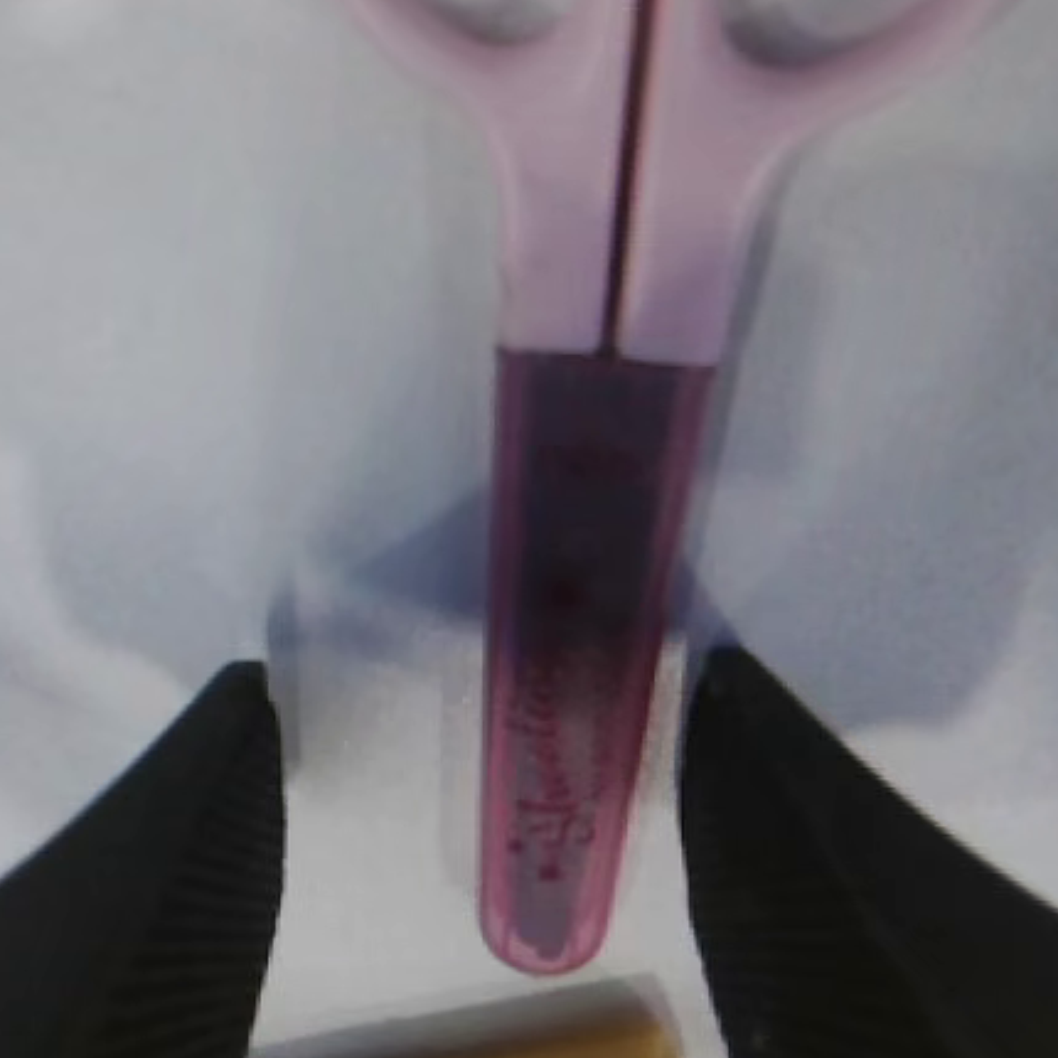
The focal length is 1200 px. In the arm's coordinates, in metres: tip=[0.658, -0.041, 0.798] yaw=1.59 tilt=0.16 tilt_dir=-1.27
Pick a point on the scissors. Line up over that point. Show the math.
Scissors: pixel (601, 510)
Spot straight below the gripper: (475, 691)
Gap right in the image ~ 0.011 m
Gap up in the image ~ 0.024 m
Image right, in the arm's axes = (cos(yaw), sin(yaw)) = (cos(1.59), sin(1.59)) = (-0.019, 1.000)
Image up, in the arm's axes = (-sin(yaw), cos(yaw)) = (-1.000, -0.019)
Move = gap right * image right + gap up * image up = 0.011 * (-0.019, 1.000) + 0.024 * (-1.000, -0.019) = (-0.024, 0.011) m
New position = tip + move = (0.658, -0.041) + (-0.024, 0.011) = (0.634, -0.030) m
Distance to move = sqrt((-0.024)**2 + 0.011**2) = 0.026 m
Lined up before moving (within 0.02 m)? 0.026 >= 0.02, so no
